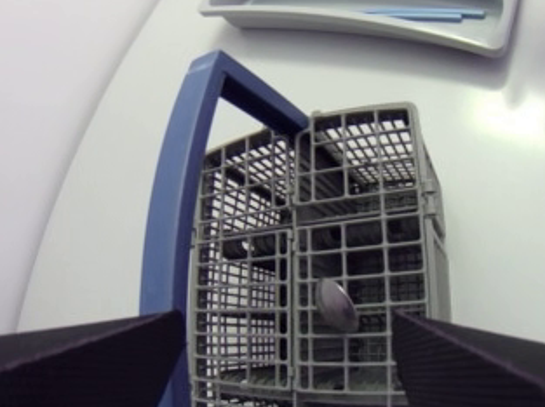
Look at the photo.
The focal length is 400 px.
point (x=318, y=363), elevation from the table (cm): 12.2
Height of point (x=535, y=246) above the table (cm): 0.0
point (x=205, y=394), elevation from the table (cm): 12.0
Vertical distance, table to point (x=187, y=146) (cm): 21.5
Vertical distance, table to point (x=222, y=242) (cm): 12.0
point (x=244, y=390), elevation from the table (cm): 12.0
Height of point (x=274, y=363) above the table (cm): 11.7
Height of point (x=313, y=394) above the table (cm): 12.0
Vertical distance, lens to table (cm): 30.5
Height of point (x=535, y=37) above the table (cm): 0.0
